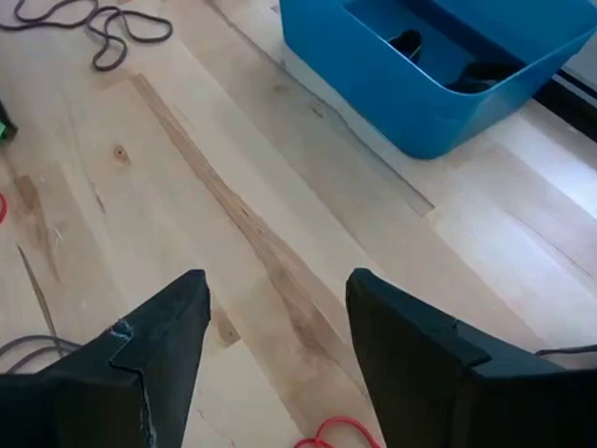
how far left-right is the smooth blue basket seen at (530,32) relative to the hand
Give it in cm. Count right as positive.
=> 18.3
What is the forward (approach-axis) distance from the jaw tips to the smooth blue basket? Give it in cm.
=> 20.5
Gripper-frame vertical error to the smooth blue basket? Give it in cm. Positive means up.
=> 7.9
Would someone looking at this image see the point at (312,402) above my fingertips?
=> no
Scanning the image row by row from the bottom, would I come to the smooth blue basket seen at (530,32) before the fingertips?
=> no
